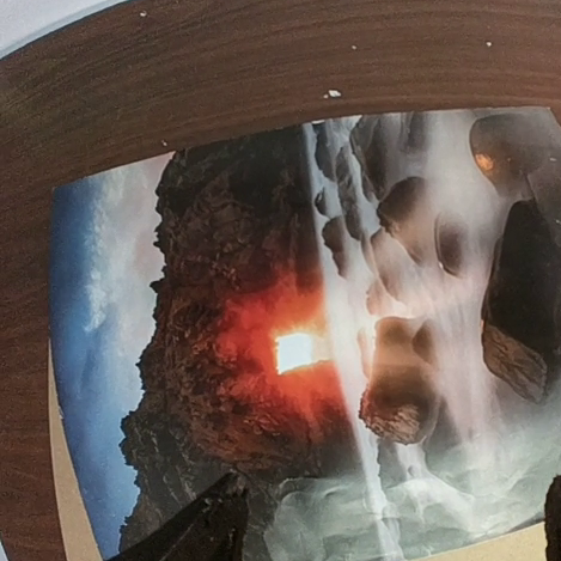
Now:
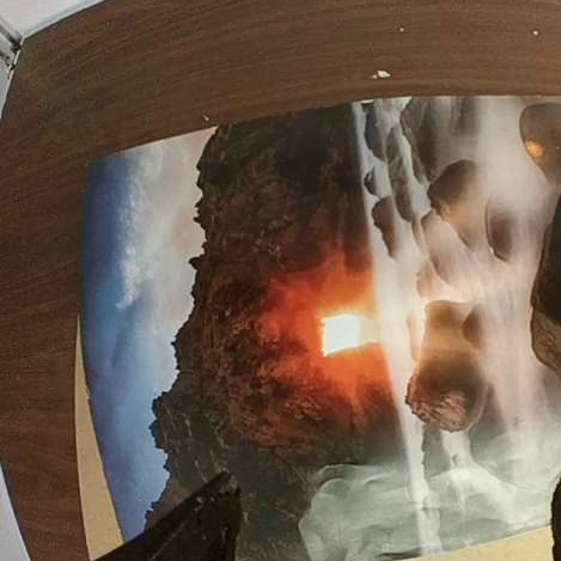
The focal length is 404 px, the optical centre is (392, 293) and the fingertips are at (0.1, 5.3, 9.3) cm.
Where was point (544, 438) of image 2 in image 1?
[500, 448]
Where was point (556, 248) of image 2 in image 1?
[508, 260]
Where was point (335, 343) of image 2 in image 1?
[289, 361]
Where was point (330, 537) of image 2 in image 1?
[295, 548]
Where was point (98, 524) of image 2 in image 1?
[76, 540]
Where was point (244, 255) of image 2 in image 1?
[201, 278]
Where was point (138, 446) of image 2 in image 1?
[109, 463]
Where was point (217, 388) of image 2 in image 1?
[180, 406]
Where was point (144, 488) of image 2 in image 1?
[117, 504]
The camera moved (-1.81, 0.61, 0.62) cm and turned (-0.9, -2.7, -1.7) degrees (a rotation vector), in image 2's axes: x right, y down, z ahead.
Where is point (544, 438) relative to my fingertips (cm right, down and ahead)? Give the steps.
Same point in image 1: (500, 448)
Lens distortion: too large to triangulate
Depth ≈ 22.7 cm
Right of the camera ≈ 9.4 cm
Down from the camera ≈ 9.0 cm
Offset = (right, down, depth) - fingertips = (9.4, 9.0, 22.7) - (0.1, 5.3, 9.3) = (9.3, 3.7, 13.4) cm
Between the fingers? no
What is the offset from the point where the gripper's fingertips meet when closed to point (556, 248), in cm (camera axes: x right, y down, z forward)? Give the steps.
Same point in image 1: (508, 260)
Lens distortion: too large to triangulate
Depth ≈ 24.5 cm
Right of the camera ≈ 10.6 cm
Down from the camera ≈ -2.9 cm
Offset = (right, down, depth) - fingertips = (10.6, -2.9, 24.5) - (0.1, 5.3, 9.3) = (10.5, -8.2, 15.2) cm
Between the fingers? no
